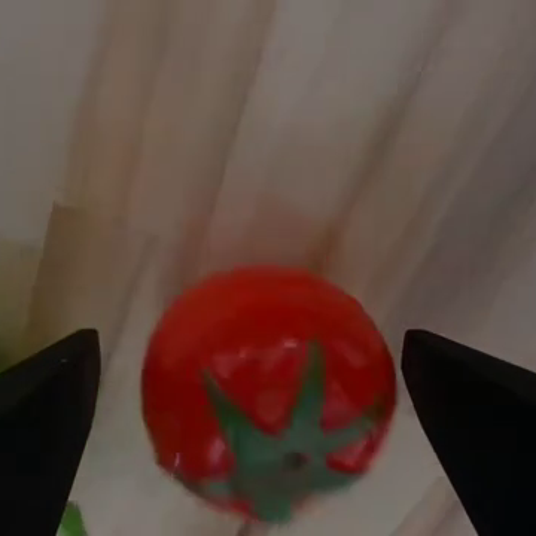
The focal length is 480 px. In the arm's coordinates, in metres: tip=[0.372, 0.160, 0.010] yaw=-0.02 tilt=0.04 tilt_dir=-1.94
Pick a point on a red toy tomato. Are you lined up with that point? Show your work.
Red toy tomato: at (267, 387)
Going straight down, the gripper lands at: (254, 356)
Error right in the picture: about 0.001 m
Error up in the picture: about 0.007 m (measured in the arm's xy plane; from this camera angle, the point appears below the landing spot)
Picture right, in the arm's axes = (cos(yaw), sin(yaw)) = (cos(-0.02), sin(-0.02)) = (1.000, -0.020)
Picture up, in the arm's axes = (-sin(yaw), cos(yaw)) = (0.020, 1.000)
Move = error right * picture right + error up * picture up = 0.001 * (1.000, -0.020) + 0.007 * (0.020, 1.000) = (0.001, 0.007) m
Goal = tip + move = (0.372, 0.160) + (0.001, 0.007) = (0.373, 0.167) m
Length of the move = sqrt(0.001^2 + 0.007^2) = 0.007 m
Lined up (within 0.02 m)? 0.007 < 0.02, so yes
